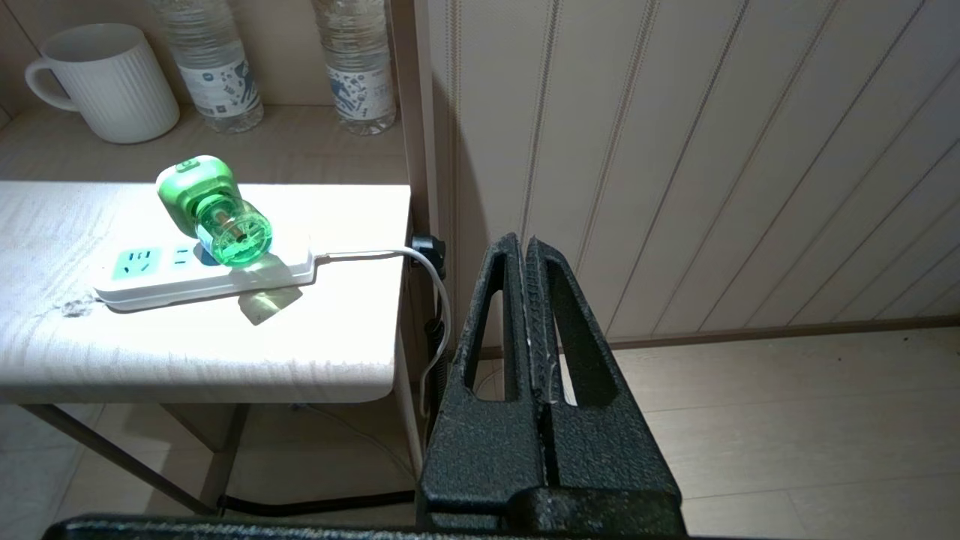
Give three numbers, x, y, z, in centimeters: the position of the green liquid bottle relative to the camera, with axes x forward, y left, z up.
(35.5, 19.8, 4.5)

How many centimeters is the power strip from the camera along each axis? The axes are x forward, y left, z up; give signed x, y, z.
(39.4, 27.2, -0.3)

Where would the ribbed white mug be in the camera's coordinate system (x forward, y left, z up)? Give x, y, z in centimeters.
(53.8, 41.3, 25.4)

